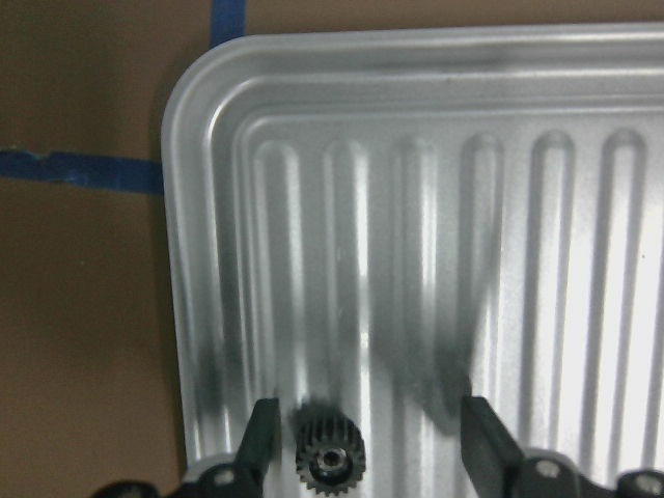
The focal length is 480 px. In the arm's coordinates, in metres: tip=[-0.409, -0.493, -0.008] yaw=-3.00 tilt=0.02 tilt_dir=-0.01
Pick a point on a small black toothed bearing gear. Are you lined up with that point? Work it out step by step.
Small black toothed bearing gear: pixel (330, 459)
Going straight down, the gripper lands at: (369, 424)
Offset right in the picture ≈ -0.013 m
Offset up in the picture ≈ -0.006 m
Picture right, in the arm's axes = (cos(yaw), sin(yaw)) = (cos(-3.00), sin(-3.00)) = (-0.990, -0.141)
Picture up, in the arm's axes = (-sin(yaw), cos(yaw)) = (0.141, -0.990)
Move = offset right * picture right + offset up * picture up = -0.013 * (-0.990, -0.141) + (-0.006) * (0.141, -0.990) = (0.012, 0.008) m
Goal = tip + move = (-0.409, -0.493) + (0.012, 0.008) = (-0.397, -0.485) m
Length of the move = sqrt(0.012^2 + 0.008^2) = 0.014 m
Lined up (within 0.02 m)? 0.014 < 0.02, so yes
